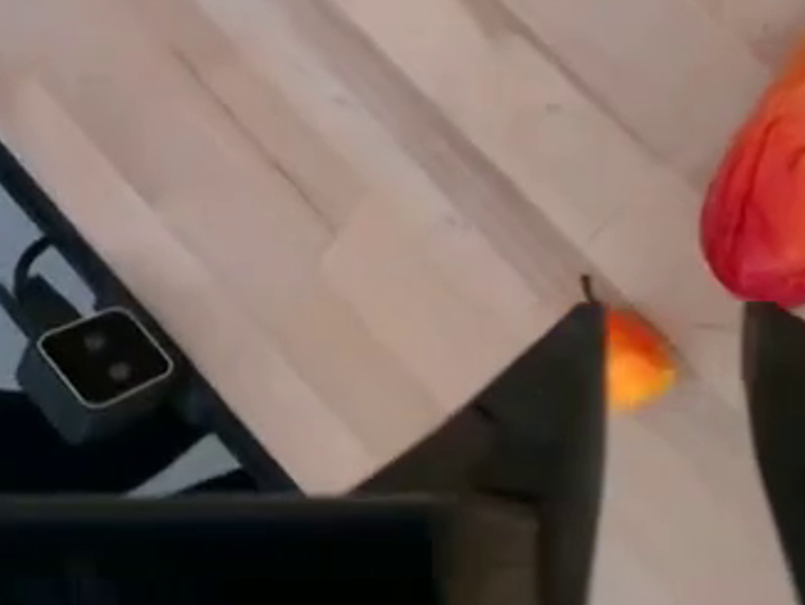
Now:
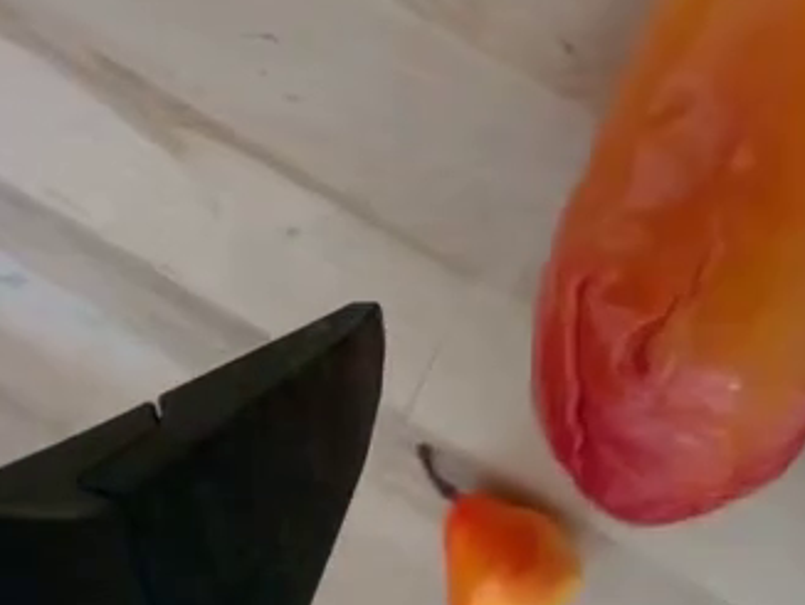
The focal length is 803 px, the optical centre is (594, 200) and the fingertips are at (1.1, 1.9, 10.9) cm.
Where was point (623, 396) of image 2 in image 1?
[774, 191]
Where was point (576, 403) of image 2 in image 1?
[744, 194]
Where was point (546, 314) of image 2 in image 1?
[740, 142]
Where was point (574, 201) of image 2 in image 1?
[770, 87]
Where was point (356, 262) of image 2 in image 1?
[589, 137]
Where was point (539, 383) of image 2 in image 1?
[713, 199]
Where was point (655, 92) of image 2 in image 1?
out of view
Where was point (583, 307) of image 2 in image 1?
[768, 135]
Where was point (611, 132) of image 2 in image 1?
[800, 52]
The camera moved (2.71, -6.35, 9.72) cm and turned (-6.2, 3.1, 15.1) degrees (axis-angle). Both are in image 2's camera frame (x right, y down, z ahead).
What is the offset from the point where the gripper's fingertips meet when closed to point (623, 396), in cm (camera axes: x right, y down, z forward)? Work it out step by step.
Same point in image 1: (774, 191)
Lens distortion: small
With the camera's turn undone = (774, 191) rotated by (6.2, -3.1, -15.1) degrees = (711, 64)
Shift in y = 64 − 396 = -332 px
Pixels from centre = 64 − 200 = -136 px
Depth = (focal length × move down − pixels from centre × move ahead) ÷ shift = (803 × (-6.35) − (-136) × 9.72) ÷ (-332) = (-5099.05 − (-1321.92)) ÷ (-332) = -3777.13 ÷ (-332) = 11.4 cm
Right of the camera = (x − centre x) × depth ÷ focal length = (623 − 594) × 11.4 ÷ 803 = 0.4 cm
Down from the camera = (y − centre y) × depth ÷ focal length = (396 − 200) × 11.4 ÷ 803 = 2.8 cm
From the fingertips = (right, down, depth) − fingertips = (0.4, 2.8, 11.4) − (1.1, 1.9, 10.9) = (-0.7, 0.9, 0.5) cm
Between the fingers? maybe
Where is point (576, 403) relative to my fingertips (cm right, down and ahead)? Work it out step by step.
Same point in image 1: (744, 194)
Lens distortion: small
With the camera's turn undone = (744, 194) rotated by (6.2, -3.1, -15.1) degrees = (683, 75)
Shift in y = 75 − 403 = -328 px
Pixels from centre = 75 − 200 = -125 px
Depth = (focal length × move down − pixels from centre × move ahead) ÷ shift = (803 × (-6.35) − (-125) × 9.72) ÷ (-328) = (-5099.05 − (-1215)) ÷ (-328) = -3884.05 ÷ (-328) = 11.8 cm
Right of the camera = (x − centre x) × depth ÷ focal length = (576 − 594) × 11.8 ÷ 803 = -0.3 cm
Down from the camera = (y − centre y) × depth ÷ focal length = (403 − 200) × 11.8 ÷ 803 = 3.0 cm
From the fingertips = (right, down, depth) − fingertips = (-0.3, 3.0, 11.8) − (1.1, 1.9, 10.9) = (-1.4, 1.1, 0.9) cm
Between the fingers? maybe
